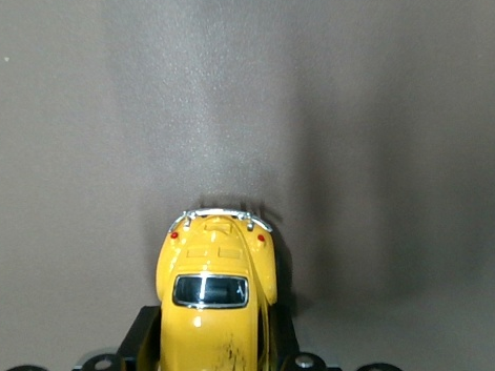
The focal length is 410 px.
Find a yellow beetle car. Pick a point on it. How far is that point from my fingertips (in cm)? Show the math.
Where the fingertips would meet: pixel (214, 327), depth ≈ 16.4 cm
Yellow beetle car: pixel (217, 264), depth ≈ 14.1 cm
Ahead = object depth - fingertip depth = 14.1 - 16.4 = -2.3 cm
Right of the fingertips ≈ 0.2 cm
Down from the fingertips ≈ -3.1 cm
Straight-line distance = √(ahead² + right² + down²) = √((-2.3)² + 0.2² + (-3.1)²) = 3.9 cm
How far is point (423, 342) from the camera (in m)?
0.17
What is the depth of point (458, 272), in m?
0.16
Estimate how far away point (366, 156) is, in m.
0.15
